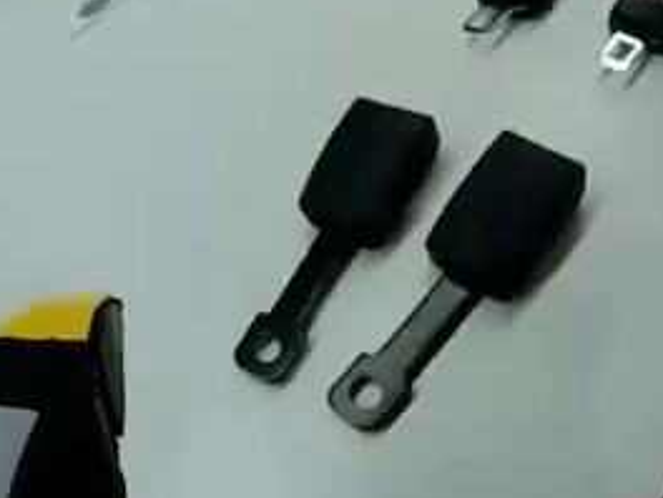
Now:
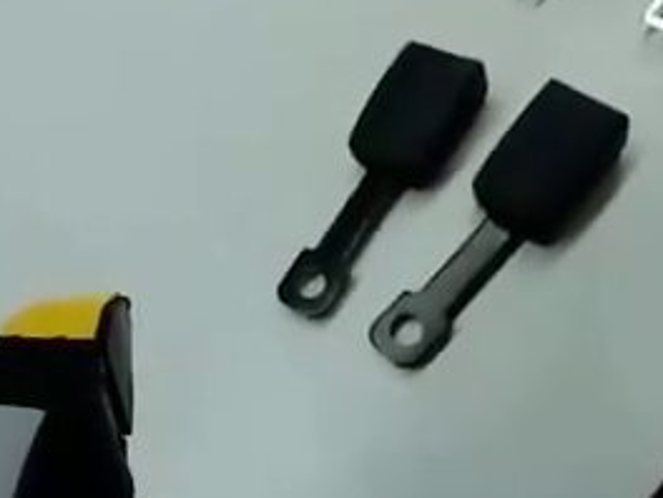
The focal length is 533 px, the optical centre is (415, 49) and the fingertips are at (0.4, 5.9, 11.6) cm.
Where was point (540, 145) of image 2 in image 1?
[495, 198]
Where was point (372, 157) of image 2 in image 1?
[324, 217]
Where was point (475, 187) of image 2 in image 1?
[429, 245]
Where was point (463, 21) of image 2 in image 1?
[413, 69]
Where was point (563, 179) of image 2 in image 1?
[520, 233]
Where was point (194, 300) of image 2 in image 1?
[152, 361]
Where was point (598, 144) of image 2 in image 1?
[555, 195]
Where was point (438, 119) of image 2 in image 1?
[388, 176]
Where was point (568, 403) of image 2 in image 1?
[535, 460]
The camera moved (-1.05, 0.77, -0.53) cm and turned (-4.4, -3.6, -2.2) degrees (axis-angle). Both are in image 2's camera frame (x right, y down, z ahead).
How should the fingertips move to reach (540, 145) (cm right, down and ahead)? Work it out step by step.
In image 1: (495, 198)
Lens distortion: too large to triangulate
Depth by eye ≈ 24.3 cm
Right of the camera ≈ 5.9 cm
Down from the camera ≈ 4.5 cm
From the fingertips = (right, down, depth) − fingertips = (5.9, 4.5, 24.3) − (0.4, 5.9, 11.6) = (5.5, -1.4, 12.7) cm
Between the fingers? no
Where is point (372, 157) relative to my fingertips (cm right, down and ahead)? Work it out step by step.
In image 1: (324, 217)
Lens distortion: too large to triangulate
Depth by eye ≈ 26.1 cm
Right of the camera = (x − centre x) × depth / focal length = (372 − 415) × 26.1 / 533 = -2.1 cm
Down from the camera = (y − centre y) × depth / focal length = (157 − 49) × 26.1 / 533 = 5.3 cm
From the fingertips = (right, down, depth) − fingertips = (-2.1, 5.3, 26.1) − (0.4, 5.9, 11.6) = (-2.5, -0.6, 14.5) cm
Between the fingers? no
